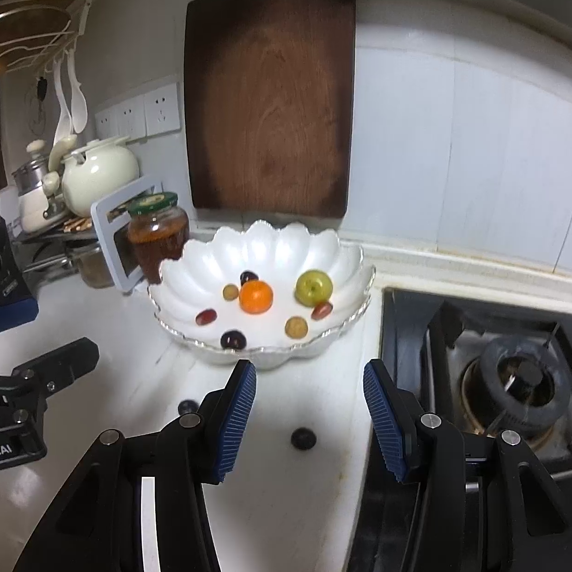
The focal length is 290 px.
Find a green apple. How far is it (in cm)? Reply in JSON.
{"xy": [314, 287], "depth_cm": 35.8}
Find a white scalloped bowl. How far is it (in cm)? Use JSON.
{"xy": [193, 281], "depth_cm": 39.6}
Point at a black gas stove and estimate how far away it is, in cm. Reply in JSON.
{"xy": [504, 347], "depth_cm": 25.2}
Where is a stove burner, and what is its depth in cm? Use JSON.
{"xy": [517, 387], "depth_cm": 21.7}
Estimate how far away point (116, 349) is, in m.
0.32
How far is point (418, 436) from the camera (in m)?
0.07
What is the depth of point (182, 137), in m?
0.42
